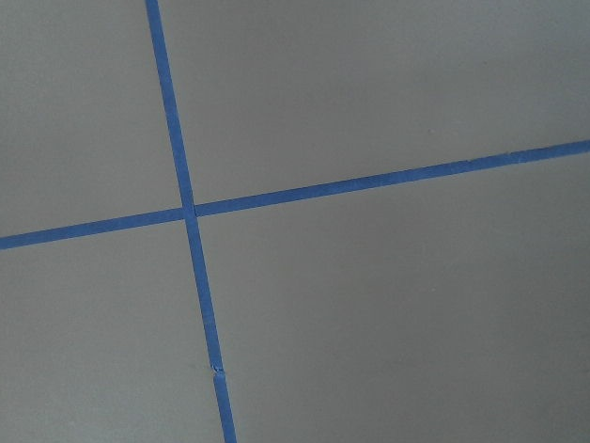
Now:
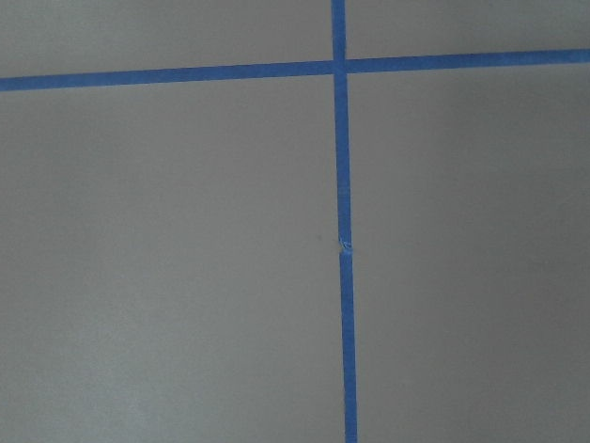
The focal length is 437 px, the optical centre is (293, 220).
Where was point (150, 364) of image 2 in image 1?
out of view
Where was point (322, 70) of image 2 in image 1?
[174, 216]
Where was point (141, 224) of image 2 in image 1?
[24, 375]
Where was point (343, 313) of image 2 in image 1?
[225, 432]
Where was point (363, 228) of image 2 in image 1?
[231, 351]
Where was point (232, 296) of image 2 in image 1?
[119, 431]
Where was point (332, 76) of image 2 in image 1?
[183, 221]
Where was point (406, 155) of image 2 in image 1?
[260, 282]
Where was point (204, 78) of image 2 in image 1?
[66, 236]
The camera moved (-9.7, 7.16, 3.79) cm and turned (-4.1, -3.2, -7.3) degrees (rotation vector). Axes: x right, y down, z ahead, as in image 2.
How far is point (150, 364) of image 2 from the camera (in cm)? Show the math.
Same point in image 1: out of view, so can't triangulate
Depth by eye ~ 36.2 cm
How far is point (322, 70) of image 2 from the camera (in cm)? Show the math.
Same point in image 1: (174, 216)
Lens distortion: small
With the camera's turn undone = (174, 216) rotated by (4.1, 3.2, 7.3) degrees = (203, 172)
Parallax in x = 203 - 322 = -119 px
Pixels from centre = 203 - 293 = -90 px
Depth = (focal length * move right - pixels from centre * move ahead) / parallax = (437 * (-9.7) - (-90) * 3.79) / (-119) = (-4238.9 - (-341.1)) / (-119) = -3897.8 / (-119) = 32.8 cm
